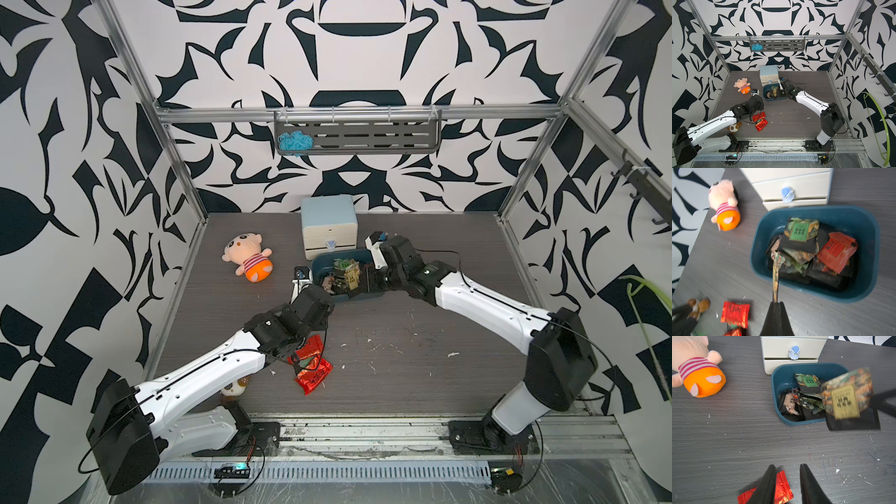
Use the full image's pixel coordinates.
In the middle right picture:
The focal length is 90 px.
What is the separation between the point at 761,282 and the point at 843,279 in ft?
0.693

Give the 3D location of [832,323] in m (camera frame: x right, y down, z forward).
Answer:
(0.102, 0.142, 0.204)

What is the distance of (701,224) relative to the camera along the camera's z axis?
0.488m

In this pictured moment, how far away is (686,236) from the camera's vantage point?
47.3 centimetres

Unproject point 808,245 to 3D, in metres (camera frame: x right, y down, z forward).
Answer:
(0.050, -0.012, 0.197)

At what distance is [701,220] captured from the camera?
0.502 metres

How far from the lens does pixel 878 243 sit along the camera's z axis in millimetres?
155

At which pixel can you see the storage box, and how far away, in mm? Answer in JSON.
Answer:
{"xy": [867, 226], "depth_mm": 175}

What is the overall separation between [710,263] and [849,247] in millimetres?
486

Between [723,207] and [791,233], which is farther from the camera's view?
[723,207]

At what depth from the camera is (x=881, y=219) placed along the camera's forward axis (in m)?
0.214

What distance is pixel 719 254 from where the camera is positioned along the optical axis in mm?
378

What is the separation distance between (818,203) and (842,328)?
252mm

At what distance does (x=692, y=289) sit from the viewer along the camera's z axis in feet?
1.305

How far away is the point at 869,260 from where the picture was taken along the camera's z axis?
0.542 ft

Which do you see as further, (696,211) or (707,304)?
(696,211)

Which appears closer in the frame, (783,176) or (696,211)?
(783,176)

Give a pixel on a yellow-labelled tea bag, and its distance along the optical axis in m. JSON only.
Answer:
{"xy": [776, 270], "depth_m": 0.108}

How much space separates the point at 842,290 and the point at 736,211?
36.7 cm
